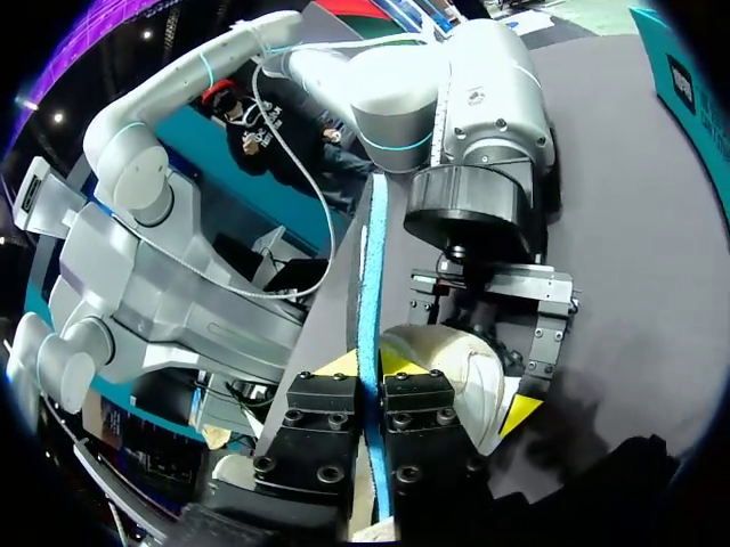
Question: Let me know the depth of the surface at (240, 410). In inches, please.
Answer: The surface at (240, 410) sits about 35.3 inches away.

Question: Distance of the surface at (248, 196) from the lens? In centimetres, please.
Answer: Estimated at 196.6 centimetres.

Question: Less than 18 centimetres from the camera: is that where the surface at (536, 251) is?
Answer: yes

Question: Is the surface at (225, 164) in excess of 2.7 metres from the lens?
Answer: no

